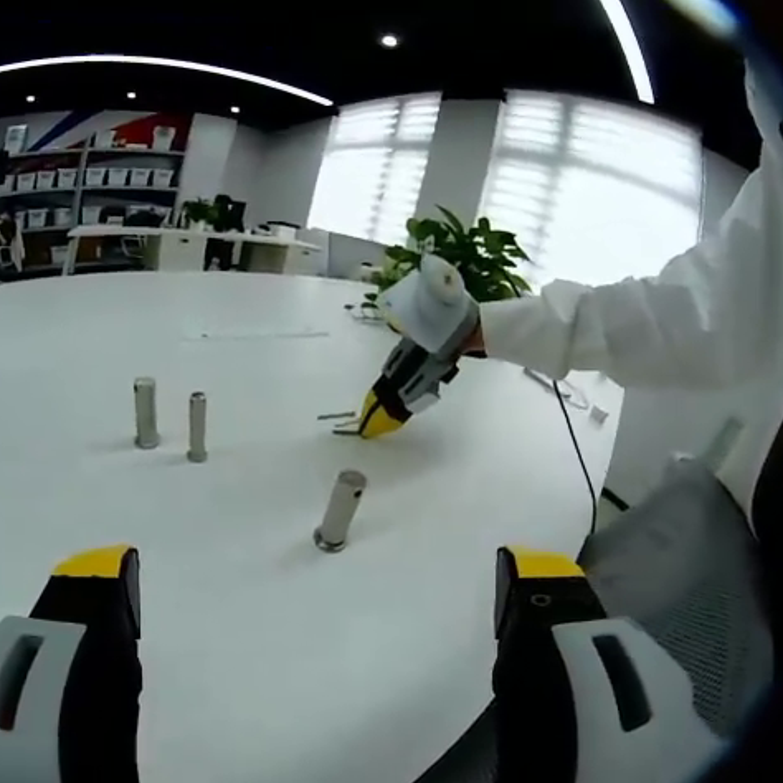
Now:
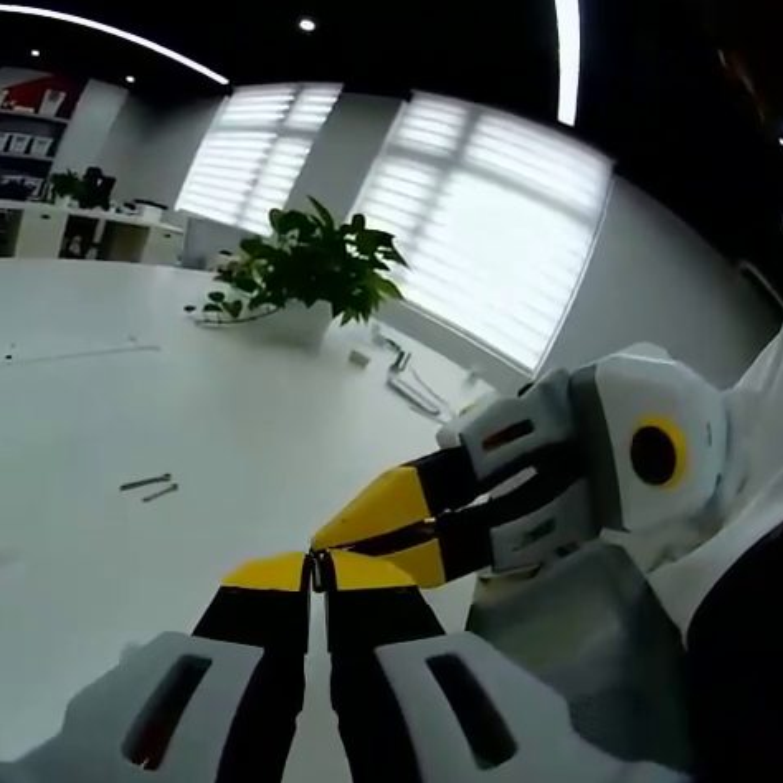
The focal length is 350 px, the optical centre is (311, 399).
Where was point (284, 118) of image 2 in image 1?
[395, 131]
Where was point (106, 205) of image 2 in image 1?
[241, 228]
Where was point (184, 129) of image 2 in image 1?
[299, 152]
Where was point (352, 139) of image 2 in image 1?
[464, 146]
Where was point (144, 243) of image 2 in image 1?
[284, 261]
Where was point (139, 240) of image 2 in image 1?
[279, 258]
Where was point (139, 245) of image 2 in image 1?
[279, 262]
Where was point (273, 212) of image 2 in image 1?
[409, 221]
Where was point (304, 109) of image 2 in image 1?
[412, 121]
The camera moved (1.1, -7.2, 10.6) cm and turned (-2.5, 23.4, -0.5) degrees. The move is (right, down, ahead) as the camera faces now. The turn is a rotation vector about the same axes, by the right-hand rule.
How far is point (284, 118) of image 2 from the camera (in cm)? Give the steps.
Match in image 1: (395, 131)
Lens distortion: too large to triangulate
Depth ~ 264.7 cm
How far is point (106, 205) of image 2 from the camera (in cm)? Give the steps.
Match in image 1: (241, 228)
Lens distortion: too large to triangulate
Depth ~ 261.4 cm
